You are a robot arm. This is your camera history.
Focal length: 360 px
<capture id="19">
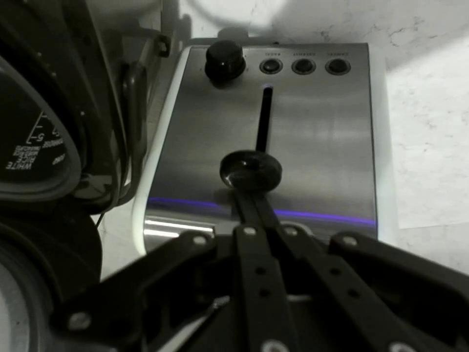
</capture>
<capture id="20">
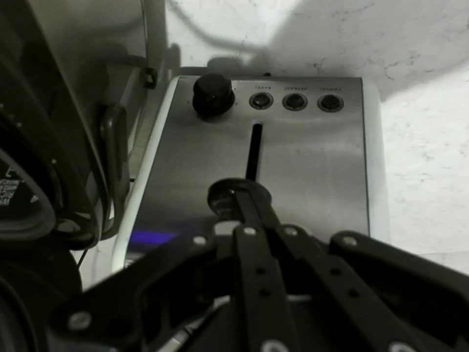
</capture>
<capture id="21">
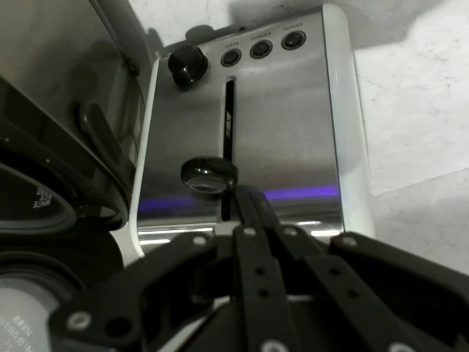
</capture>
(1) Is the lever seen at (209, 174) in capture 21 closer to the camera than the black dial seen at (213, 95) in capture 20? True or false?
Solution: True
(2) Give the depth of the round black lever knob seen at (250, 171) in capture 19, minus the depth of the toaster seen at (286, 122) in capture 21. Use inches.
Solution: -1.4 inches
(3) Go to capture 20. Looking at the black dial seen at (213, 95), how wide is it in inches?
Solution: ~1.1 inches
